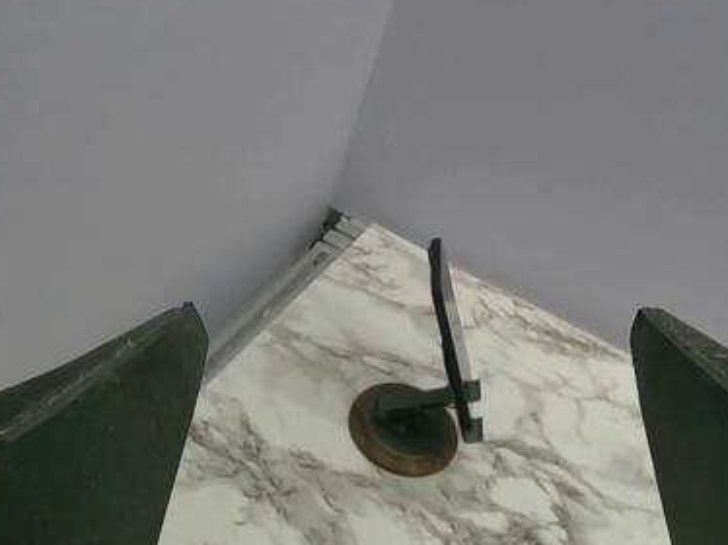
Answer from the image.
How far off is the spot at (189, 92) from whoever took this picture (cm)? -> That's 49.1 cm.
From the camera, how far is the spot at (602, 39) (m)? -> The depth is 0.673 m.
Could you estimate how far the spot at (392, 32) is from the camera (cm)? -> Close to 76.0 cm.
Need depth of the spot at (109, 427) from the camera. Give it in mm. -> Roughly 115 mm.
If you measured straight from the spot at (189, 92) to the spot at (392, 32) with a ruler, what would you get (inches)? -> ~12.9 in
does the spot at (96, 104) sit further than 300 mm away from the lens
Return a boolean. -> true
